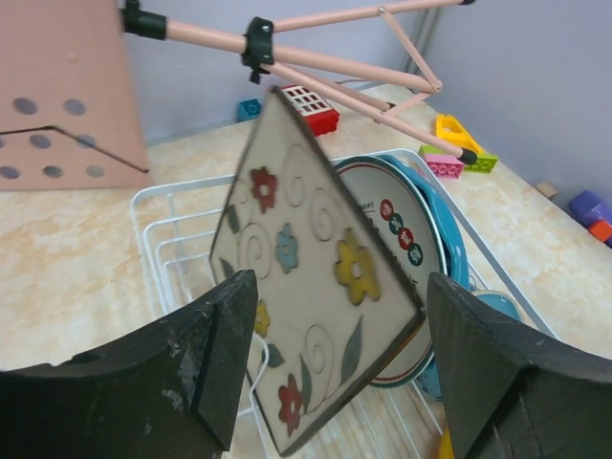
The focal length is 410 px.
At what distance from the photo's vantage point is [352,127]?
0.681m

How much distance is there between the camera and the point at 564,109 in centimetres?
62.7

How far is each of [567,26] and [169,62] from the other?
0.573 metres

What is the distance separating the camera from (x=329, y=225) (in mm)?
265

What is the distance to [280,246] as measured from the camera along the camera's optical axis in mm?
316

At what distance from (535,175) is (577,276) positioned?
24.1 centimetres

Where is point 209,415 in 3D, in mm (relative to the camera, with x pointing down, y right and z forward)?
(44, -22, 99)

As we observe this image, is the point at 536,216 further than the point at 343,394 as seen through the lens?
Yes

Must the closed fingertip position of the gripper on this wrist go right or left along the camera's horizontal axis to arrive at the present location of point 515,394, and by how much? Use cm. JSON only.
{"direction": "right", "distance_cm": 2.5}

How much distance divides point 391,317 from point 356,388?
0.194 feet

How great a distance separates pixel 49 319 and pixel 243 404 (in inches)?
7.99

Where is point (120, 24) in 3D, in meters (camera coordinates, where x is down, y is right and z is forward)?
(-0.184, -0.165, 0.382)

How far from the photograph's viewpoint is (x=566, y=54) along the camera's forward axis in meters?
0.596

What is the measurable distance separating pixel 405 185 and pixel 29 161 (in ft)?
1.364

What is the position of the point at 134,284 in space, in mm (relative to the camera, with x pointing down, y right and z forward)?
(57, -178, 446)

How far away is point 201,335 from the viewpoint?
0.094 m

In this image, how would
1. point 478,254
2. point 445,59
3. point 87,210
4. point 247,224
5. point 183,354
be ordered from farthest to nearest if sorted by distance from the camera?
1. point 445,59
2. point 478,254
3. point 87,210
4. point 247,224
5. point 183,354

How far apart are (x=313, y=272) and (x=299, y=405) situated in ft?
0.339

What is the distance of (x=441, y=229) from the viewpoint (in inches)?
11.03

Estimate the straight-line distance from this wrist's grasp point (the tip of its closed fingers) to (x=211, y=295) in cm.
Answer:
4.9

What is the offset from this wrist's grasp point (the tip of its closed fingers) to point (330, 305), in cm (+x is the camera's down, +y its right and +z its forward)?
(3.0, 0.4, 12.1)

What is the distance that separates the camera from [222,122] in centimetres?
65.9

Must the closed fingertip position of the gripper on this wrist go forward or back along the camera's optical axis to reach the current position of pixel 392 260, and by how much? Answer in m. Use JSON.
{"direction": "forward", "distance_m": 0.073}

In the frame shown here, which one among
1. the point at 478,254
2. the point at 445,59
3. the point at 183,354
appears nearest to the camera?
the point at 183,354

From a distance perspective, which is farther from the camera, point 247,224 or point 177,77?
point 177,77

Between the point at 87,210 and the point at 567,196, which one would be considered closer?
the point at 87,210

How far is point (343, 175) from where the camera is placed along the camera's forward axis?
38.0cm
